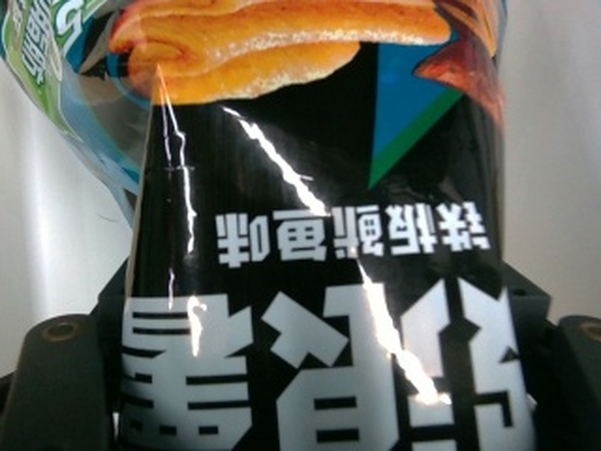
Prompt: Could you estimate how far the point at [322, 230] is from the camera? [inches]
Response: about 2.4 inches

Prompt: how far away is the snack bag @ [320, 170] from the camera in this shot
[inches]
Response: about 2.5 inches

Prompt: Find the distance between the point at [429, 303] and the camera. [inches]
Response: about 2.5 inches

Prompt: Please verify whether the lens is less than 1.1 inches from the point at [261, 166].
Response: no

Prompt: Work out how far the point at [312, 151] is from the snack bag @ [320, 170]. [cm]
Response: about 0.3 centimeters

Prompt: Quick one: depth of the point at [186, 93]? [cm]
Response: about 6.1 centimeters

